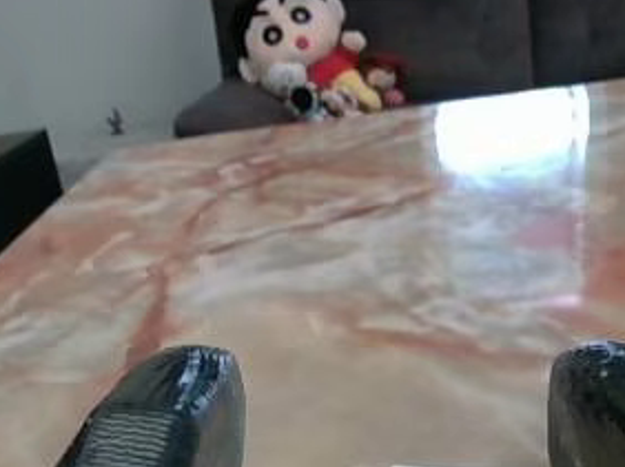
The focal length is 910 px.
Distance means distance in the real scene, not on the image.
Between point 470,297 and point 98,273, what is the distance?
0.245 m

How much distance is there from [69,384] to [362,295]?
0.150m

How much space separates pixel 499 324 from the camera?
1.316ft

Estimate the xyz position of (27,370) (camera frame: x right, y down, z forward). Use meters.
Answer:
(-0.139, 0.067, 0.434)

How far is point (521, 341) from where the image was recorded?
0.382 m

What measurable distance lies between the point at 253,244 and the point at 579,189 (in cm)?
21.0

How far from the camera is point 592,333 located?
14.88 inches

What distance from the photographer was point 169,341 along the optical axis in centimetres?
44.0

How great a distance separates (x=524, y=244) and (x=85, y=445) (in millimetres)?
440

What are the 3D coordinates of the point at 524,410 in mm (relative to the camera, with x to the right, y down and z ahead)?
(80, 66, 329)

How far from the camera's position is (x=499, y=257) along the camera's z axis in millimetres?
477

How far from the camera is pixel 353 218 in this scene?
23.03 inches

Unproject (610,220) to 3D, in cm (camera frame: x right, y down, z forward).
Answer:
(17.1, -0.8, 50.8)

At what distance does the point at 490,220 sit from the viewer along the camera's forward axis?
0.539m

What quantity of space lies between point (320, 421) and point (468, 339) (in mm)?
86

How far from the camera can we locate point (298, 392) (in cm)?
36.9

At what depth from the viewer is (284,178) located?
70.4 centimetres

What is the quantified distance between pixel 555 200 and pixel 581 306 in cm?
16.3
